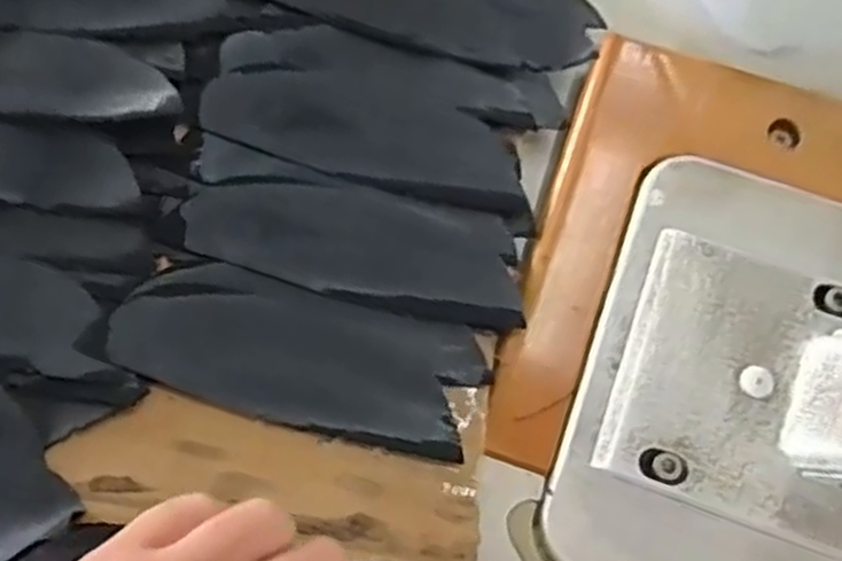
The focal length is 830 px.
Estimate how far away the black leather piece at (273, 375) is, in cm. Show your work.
Edge pixels: (108, 323), (458, 425)
True span ≈ 14.1 cm
Span in the image = sqrt((458 - 108)^2 + (425 - 323)^2) = 365 px
Depth = focal length * true span / span in the image = 830 * 14.1 / 365 = 32.1 cm
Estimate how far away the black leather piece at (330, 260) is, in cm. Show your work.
Edge pixels: (182, 204), (517, 281)
True span ≈ 13.8 cm
Span in the image = sqrt((517 - 182)^2 + (281 - 204)^2) = 344 px
Depth = focal length * true span / span in the image = 830 * 13.8 / 344 = 33.3 cm
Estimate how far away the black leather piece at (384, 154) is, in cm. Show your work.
Edge pixels: (199, 97), (519, 173)
True span ≈ 14.1 cm
Span in the image = sqrt((519 - 199)^2 + (173 - 97)^2) = 329 px
Depth = focal length * true span / span in the image = 830 * 14.1 / 329 = 35.6 cm
